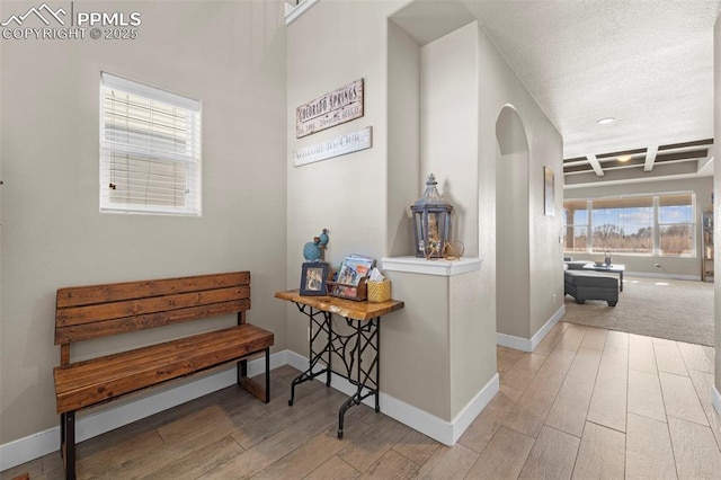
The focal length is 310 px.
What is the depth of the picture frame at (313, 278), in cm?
236.7
